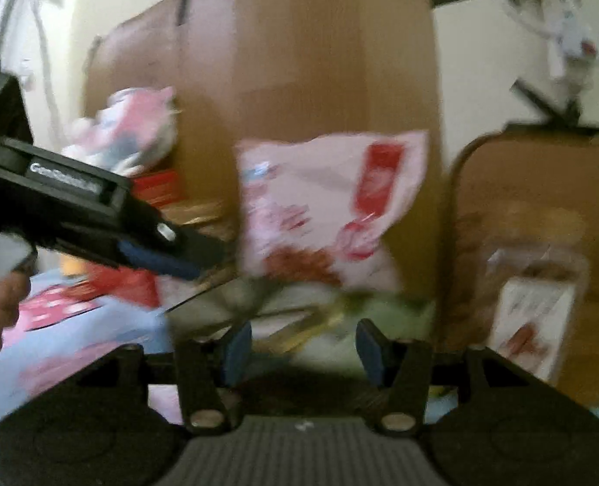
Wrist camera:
Q1. Tell me the distance between the camera and the cream-white wall at 484,58.
A1. 10.9 inches.

Q2. What's the distance from my viewpoint to the large flat brown cardboard sheet at 311,79?
A2. 14.7 inches.

Q3. Can you tell me whether the spot at 358,125 or the spot at 226,188 is closer to the camera?
A3. The spot at 358,125.

Q4. Work out how far the large flat brown cardboard sheet at 311,79 is from the cream-white wall at 484,58.
A4. 8.5 inches.

Q5. How far is the spot at 334,224 located from the spot at 239,79?
A5. 10.3 inches.

Q6. Between the spot at 551,261 and the spot at 334,224, which is nearer the lens?
A6. The spot at 551,261.

